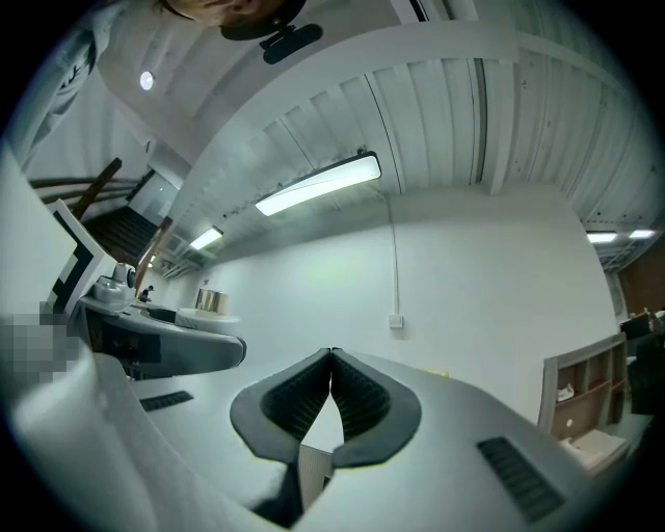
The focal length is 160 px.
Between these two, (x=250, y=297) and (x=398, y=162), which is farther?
(x=250, y=297)

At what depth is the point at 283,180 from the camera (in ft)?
5.04

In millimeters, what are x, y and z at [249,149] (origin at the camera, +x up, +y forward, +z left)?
(1137, 1201, 800)

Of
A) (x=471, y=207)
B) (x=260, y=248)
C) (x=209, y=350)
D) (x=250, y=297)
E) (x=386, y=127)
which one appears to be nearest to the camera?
(x=209, y=350)

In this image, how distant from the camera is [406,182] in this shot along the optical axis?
1402 mm

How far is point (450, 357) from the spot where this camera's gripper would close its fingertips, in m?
1.09

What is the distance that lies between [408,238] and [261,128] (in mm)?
1560

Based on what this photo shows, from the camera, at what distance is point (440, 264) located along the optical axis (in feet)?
3.41

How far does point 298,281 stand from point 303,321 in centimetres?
43.2

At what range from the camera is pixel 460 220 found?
109.5 centimetres

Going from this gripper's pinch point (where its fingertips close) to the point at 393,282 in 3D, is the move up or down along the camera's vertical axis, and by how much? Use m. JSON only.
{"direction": "down", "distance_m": 0.062}

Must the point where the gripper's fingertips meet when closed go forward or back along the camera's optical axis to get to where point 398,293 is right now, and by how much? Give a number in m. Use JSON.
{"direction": "forward", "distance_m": 0.985}

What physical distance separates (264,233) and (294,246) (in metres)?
0.91

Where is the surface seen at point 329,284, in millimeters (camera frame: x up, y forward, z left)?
(-155, 1403, 27)

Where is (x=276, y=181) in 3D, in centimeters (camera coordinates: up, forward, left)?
(94.3, 155.0, 61.6)

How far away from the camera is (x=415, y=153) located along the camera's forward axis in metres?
1.12

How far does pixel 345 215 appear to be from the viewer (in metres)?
1.74

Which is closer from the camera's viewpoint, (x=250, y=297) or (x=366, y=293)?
(x=366, y=293)

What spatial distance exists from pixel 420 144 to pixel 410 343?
1.57m

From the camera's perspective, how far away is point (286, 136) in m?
1.11

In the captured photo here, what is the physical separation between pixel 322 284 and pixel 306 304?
0.809 ft

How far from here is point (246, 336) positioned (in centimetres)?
158.1

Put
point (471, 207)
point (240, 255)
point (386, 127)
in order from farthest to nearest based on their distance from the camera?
1. point (240, 255)
2. point (471, 207)
3. point (386, 127)

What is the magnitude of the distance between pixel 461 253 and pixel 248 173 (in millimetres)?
2158

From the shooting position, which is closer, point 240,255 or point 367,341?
point 367,341

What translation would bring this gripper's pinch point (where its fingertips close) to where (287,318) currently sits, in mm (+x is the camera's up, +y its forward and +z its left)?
(-443, 1335, 432)

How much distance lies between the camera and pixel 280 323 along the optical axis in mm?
1452
